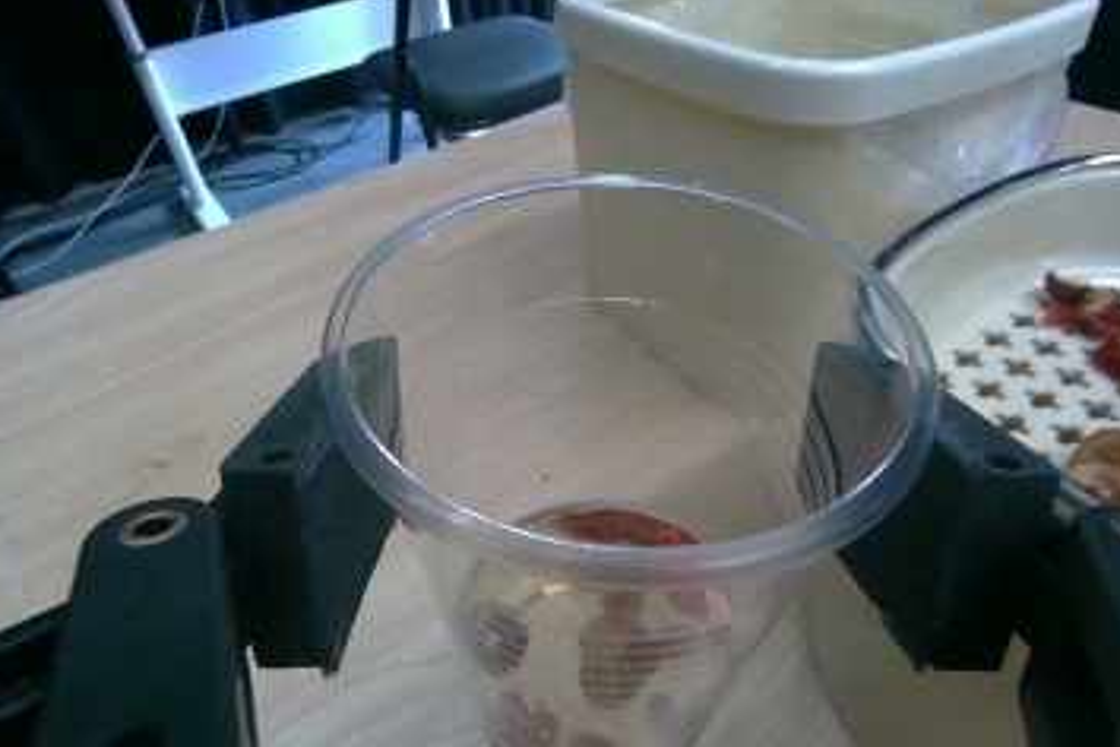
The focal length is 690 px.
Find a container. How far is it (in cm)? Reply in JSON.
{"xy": [836, 102], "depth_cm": 20.0}
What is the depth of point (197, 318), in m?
0.39
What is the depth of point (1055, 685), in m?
0.07
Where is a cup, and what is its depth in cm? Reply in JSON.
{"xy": [665, 359], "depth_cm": 14.1}
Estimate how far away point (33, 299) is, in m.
0.42
